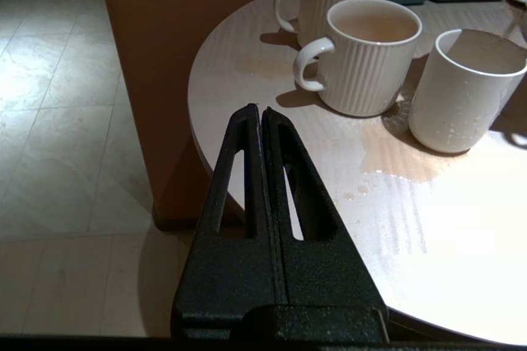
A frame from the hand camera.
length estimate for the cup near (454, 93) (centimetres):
12.0
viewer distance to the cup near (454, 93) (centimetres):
34.5
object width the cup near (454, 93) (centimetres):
7.6
